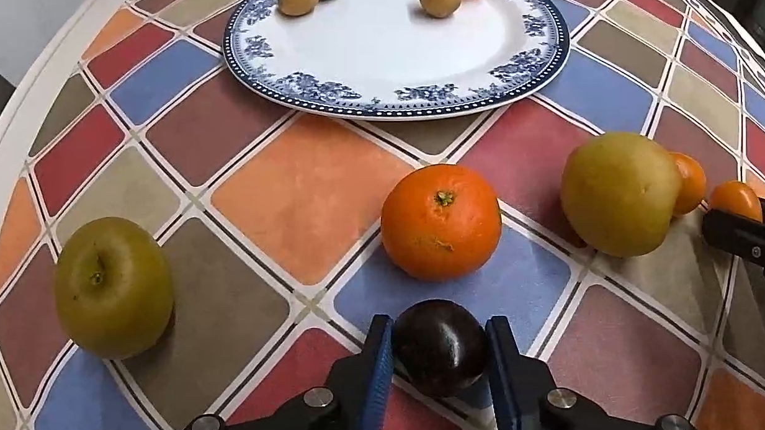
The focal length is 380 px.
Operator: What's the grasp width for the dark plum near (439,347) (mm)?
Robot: approx. 28 millimetres
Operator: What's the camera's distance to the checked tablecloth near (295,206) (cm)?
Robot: approx. 14.6 centimetres
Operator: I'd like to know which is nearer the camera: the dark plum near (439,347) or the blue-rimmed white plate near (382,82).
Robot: the dark plum
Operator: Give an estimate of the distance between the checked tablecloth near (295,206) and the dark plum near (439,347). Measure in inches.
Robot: approx. 3.3 inches
